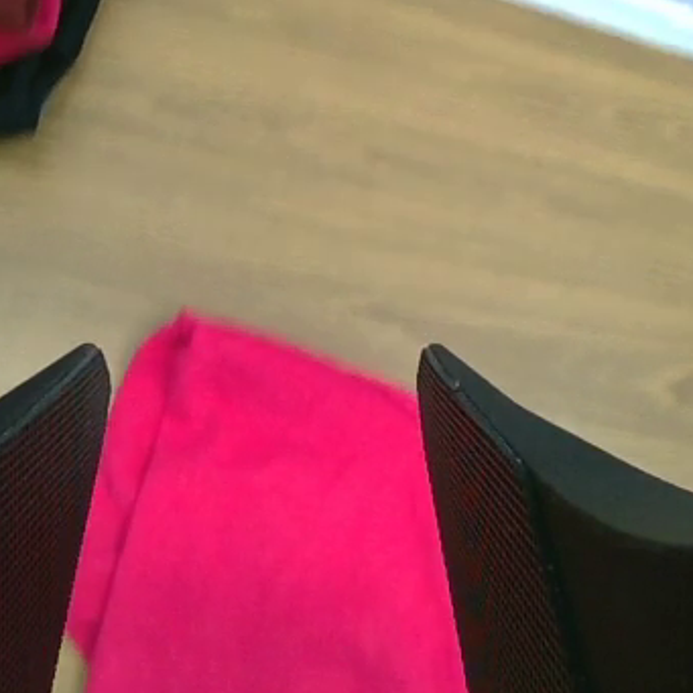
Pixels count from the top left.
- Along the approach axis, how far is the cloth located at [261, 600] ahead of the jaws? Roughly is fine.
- Something like 1 in.
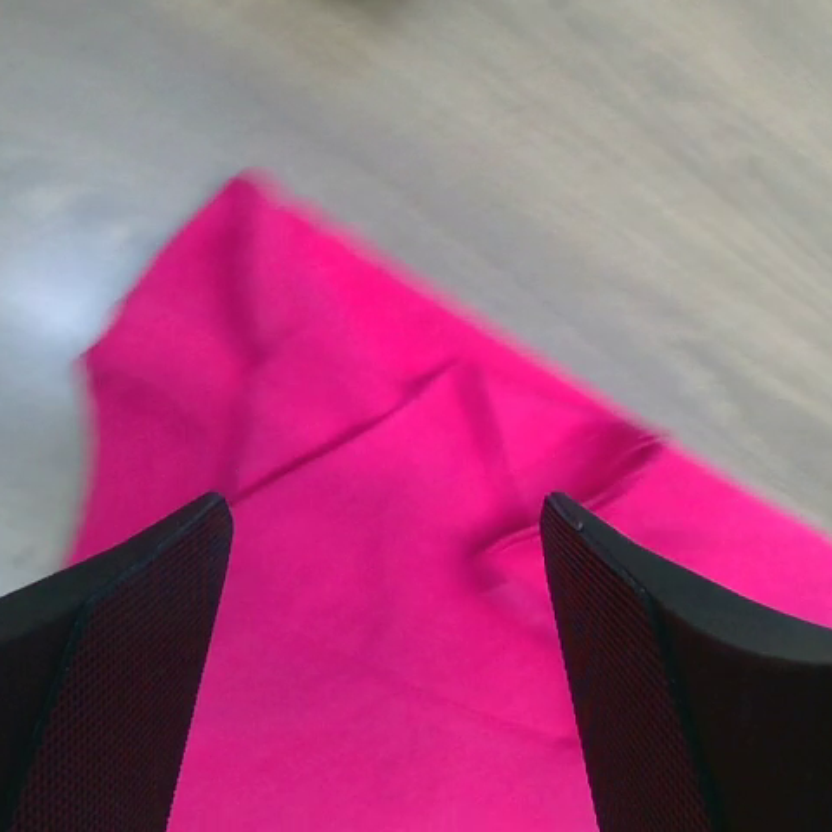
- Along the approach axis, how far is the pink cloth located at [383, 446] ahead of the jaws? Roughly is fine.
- Something like 3 in.
